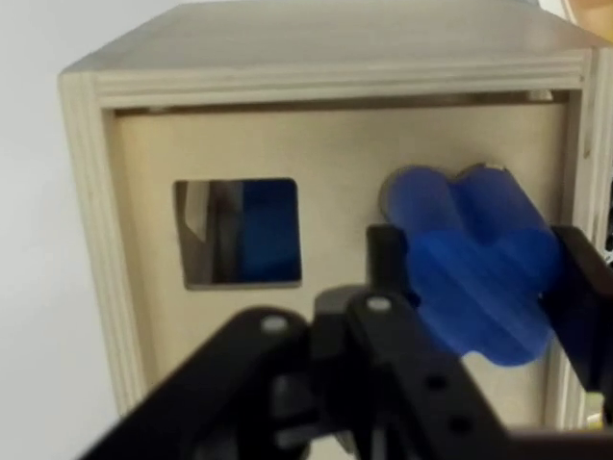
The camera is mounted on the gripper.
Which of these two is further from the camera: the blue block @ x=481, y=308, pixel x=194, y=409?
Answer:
The blue block @ x=481, y=308.
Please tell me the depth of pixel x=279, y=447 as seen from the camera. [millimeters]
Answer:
121 millimeters.
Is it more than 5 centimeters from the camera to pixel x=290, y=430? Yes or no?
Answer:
Yes.
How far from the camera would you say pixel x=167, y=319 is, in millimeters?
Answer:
213 millimeters.
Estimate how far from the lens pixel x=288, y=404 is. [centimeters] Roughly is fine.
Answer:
12 centimeters.
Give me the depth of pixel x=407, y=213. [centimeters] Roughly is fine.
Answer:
17 centimeters.
